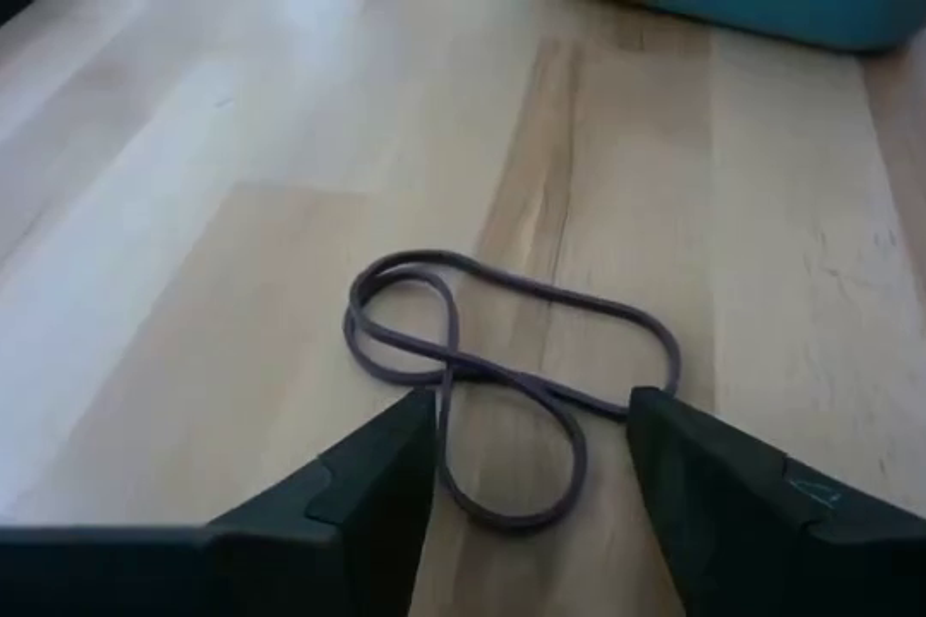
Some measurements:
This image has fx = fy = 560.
Operator: Would you say the teal basket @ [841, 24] is left or right of the gripper?
Options: left | right
Robot: right
Operator: How much reach is still needed along the approach axis to get level with the teal basket?
Options: 8.8 centimeters | 21.7 centimeters | 13.8 centimeters
Robot: 8.8 centimeters
